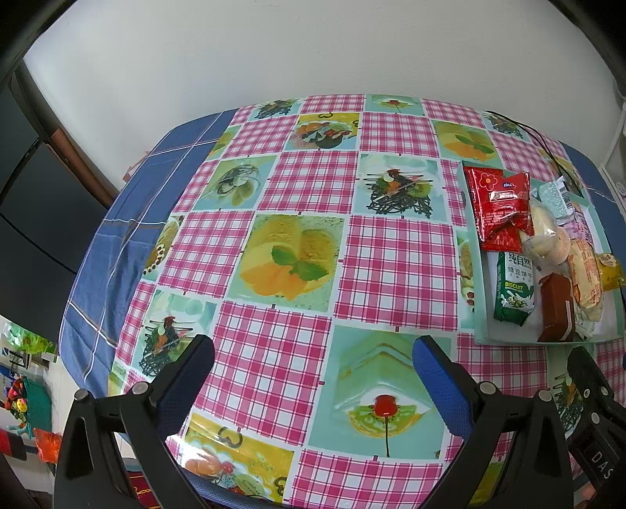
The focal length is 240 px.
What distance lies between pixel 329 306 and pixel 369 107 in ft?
1.236

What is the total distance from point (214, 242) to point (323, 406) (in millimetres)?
234

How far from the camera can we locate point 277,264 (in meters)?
0.260

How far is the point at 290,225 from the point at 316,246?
4.4 centimetres

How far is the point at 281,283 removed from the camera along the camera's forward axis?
9.75 inches

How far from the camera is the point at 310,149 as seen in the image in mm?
340

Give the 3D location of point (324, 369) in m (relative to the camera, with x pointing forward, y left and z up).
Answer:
(0.198, -0.011, -0.088)

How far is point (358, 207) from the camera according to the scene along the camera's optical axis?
0.901ft

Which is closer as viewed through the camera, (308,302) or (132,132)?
(308,302)

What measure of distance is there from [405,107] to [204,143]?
420 millimetres

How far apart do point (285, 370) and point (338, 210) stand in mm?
187

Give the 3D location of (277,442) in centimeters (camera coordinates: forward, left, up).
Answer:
(16.9, 3.0, -15.1)

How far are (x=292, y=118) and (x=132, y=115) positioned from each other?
66.4 cm

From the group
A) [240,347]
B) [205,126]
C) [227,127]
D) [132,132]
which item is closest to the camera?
[240,347]

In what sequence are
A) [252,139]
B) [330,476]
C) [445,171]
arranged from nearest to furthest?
[330,476], [445,171], [252,139]

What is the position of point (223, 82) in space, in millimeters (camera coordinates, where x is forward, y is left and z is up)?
(434, 221, 467)

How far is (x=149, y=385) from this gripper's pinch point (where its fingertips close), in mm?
89

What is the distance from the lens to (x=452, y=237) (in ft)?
0.768

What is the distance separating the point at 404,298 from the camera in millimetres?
216

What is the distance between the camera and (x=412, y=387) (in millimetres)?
175

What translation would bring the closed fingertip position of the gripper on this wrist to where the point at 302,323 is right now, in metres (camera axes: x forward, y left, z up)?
(0.092, 0.009, -0.016)

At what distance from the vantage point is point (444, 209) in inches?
9.93

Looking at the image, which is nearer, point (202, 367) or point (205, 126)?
point (202, 367)

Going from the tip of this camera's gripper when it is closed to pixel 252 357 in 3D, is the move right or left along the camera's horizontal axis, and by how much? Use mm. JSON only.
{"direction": "left", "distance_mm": 56}

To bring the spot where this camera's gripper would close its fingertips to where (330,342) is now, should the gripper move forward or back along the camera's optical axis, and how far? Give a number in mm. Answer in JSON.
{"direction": "forward", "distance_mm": 79}

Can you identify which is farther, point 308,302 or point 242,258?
point 242,258

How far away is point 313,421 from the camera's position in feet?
0.572
